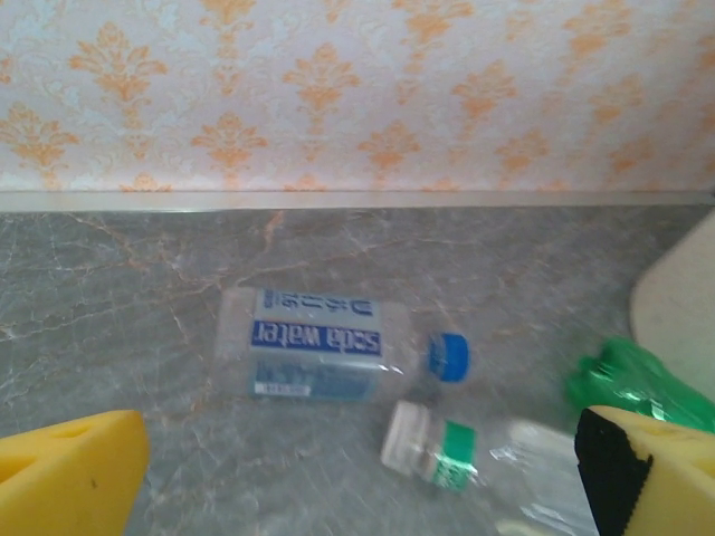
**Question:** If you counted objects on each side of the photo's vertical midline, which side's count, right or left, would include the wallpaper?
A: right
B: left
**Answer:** B

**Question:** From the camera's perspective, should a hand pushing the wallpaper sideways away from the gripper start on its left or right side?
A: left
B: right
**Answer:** B

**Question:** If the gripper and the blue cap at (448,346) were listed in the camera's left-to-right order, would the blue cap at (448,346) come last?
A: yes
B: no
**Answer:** A

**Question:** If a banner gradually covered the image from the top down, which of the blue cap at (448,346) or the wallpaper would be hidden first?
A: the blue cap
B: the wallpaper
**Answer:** B

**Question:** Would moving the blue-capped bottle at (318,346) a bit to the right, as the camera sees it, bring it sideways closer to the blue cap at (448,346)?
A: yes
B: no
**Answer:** A

